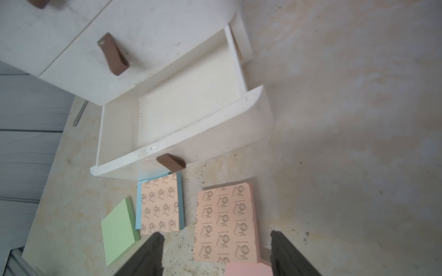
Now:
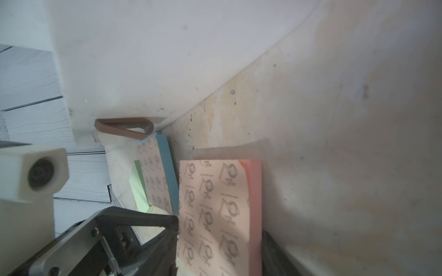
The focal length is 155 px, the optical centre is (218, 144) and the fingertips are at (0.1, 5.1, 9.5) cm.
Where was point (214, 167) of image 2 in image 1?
[228, 189]
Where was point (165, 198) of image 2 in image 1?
[172, 220]
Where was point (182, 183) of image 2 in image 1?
[200, 205]
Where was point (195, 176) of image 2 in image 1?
[213, 198]
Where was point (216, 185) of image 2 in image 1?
[230, 198]
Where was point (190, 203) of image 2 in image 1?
[207, 215]
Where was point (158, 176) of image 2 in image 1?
[169, 202]
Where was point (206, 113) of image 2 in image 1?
[217, 163]
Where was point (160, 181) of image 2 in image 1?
[168, 207]
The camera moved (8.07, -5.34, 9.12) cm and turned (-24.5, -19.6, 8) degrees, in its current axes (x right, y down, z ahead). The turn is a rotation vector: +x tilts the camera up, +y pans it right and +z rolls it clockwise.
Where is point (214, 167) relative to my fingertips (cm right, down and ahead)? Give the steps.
Same point in image 1: (228, 189)
Lens distortion: small
Corrected for the turn = (228, 189) rotated by (24.5, 19.6, -8) degrees = (286, 116)
Shift in x = 286 − 214 = 72 px
Pixels from centre = 286 − 218 = 68 px
Depth = (focal length × move right − pixels from centre × move ahead) / shift = (155 × 8.07 − 68 × 9.12) / 72 = (1250.85 − 620.16) / 72 = 630.69 / 72 = 8.8 cm
Right of the camera = (x − centre x) × depth / focal length = (214 − 218) × 8.8 / 155 = -0.2 cm
Down from the camera = (y − centre y) × depth / focal length = (167 − 144) × 8.8 / 155 = 1.3 cm
From the fingertips = (right, down, depth) − fingertips = (-0.2, 1.3, 8.8) − (0.1, 5.1, 9.5) = (-0.3, -3.8, -0.7) cm
Between the fingers? no
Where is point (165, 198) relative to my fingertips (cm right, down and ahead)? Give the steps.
Same point in image 1: (172, 220)
Lens distortion: small
Corrected for the turn = (172, 220) rotated by (24.5, 19.6, -8) degrees = (234, 148)
Shift in x = 234 − 165 = 69 px
Pixels from centre = 234 − 218 = 16 px
Depth = (focal length × move right − pixels from centre × move ahead) / shift = (155 × 8.07 − 16 × 9.12) / 69 = (1250.85 − 145.92) / 69 = 1104.93 / 69 = 16.0 cm
Right of the camera ≈ -5.4 cm
Down from the camera ≈ 5.1 cm
From the fingertips = (right, down, depth) − fingertips = (-5.4, 5.1, 16.0) − (0.1, 5.1, 9.5) = (-5.5, 0.0, 6.5) cm
Between the fingers? no
